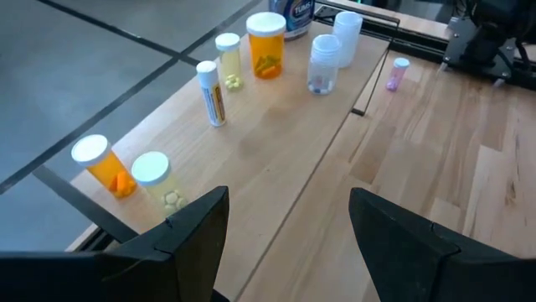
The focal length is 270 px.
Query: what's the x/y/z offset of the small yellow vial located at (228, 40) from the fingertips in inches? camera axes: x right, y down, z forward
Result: (-2.2, -5.6, 7.3)
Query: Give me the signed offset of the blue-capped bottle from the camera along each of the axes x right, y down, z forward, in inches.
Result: (1.7, -7.4, 15.1)
